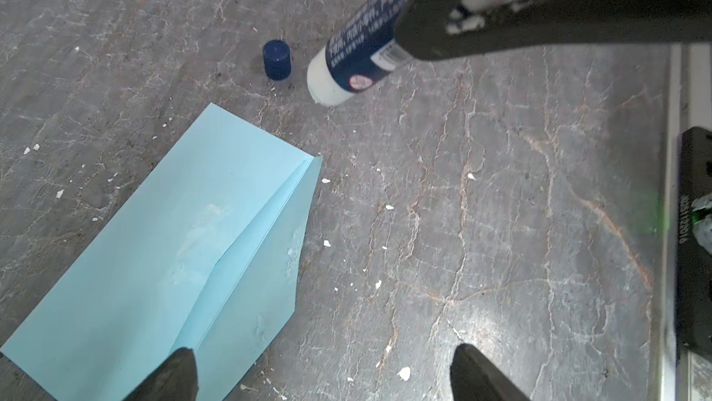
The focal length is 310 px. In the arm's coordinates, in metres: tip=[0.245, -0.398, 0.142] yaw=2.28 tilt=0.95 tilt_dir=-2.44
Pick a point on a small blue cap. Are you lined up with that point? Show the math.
Small blue cap: pixel (276, 52)
Going straight down, the gripper lands at: (319, 366)
Gap right in the picture ~ -0.041 m
Gap up in the picture ~ 0.238 m
Picture right, in the arm's axes = (cos(yaw), sin(yaw)) = (cos(2.28), sin(2.28)) = (-0.651, 0.759)
Picture up, in the arm's axes = (-sin(yaw), cos(yaw)) = (-0.759, -0.651)
Move = gap right * picture right + gap up * picture up = -0.041 * (-0.651, 0.759) + 0.238 * (-0.759, -0.651) = (-0.154, -0.186) m
Goal = tip + move = (0.245, -0.398) + (-0.154, -0.186) = (0.091, -0.584) m
Distance to move = sqrt((-0.154)**2 + (-0.186)**2) = 0.241 m
Lined up (within 0.02 m)? 0.241 >= 0.02, so no
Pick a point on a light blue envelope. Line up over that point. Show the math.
Light blue envelope: pixel (183, 275)
Going straight down, the gripper lands at: (319, 366)
Gap right in the picture ~ -0.098 m
Gap up in the picture ~ 0.054 m
Picture right, in the arm's axes = (cos(yaw), sin(yaw)) = (cos(2.28), sin(2.28)) = (-0.651, 0.759)
Picture up, in the arm's axes = (-sin(yaw), cos(yaw)) = (-0.759, -0.651)
Move = gap right * picture right + gap up * picture up = -0.098 * (-0.651, 0.759) + 0.054 * (-0.759, -0.651) = (0.023, -0.110) m
Goal = tip + move = (0.245, -0.398) + (0.023, -0.110) = (0.268, -0.508) m
Distance to move = sqrt(0.023**2 + (-0.110)**2) = 0.112 m
Lined up before the move (within 0.02 m)? 0.112 >= 0.02, so no
